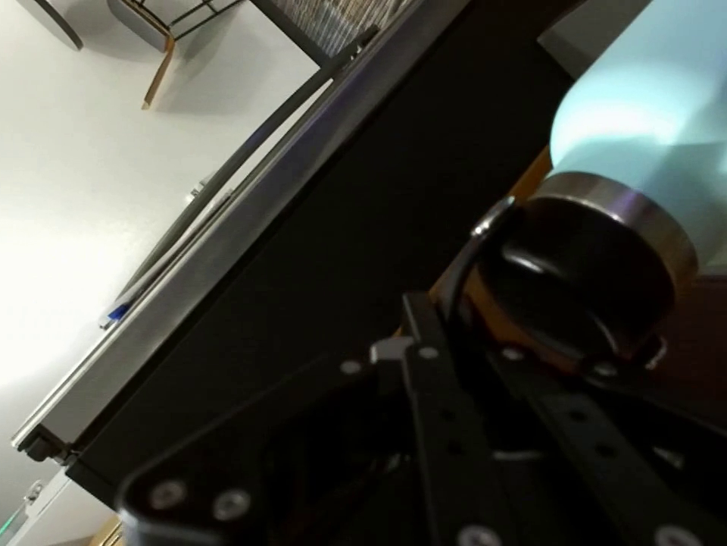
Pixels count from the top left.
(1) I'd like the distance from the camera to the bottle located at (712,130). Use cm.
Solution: 15.1
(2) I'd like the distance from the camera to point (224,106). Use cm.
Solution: 289.1
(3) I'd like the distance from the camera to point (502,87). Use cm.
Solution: 85.2
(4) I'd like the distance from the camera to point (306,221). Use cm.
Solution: 79.5
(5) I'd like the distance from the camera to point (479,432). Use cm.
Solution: 9.5
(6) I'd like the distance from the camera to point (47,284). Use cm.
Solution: 259.5
